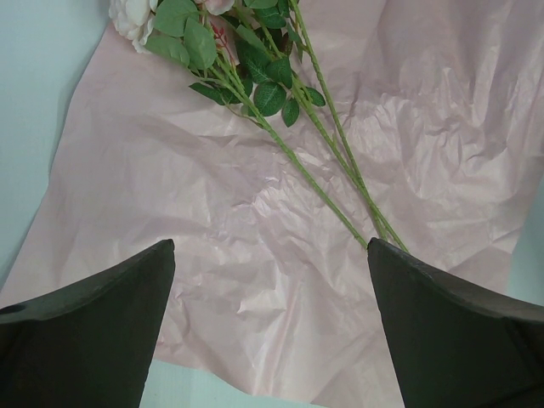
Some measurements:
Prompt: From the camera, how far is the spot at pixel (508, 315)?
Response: ~6.4 centimetres

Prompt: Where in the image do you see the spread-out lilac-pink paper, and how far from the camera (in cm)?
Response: (213, 212), 33.5 centimetres

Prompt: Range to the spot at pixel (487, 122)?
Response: ~42.2 centimetres

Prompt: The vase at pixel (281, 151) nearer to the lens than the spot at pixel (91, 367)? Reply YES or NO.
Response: vase not visible

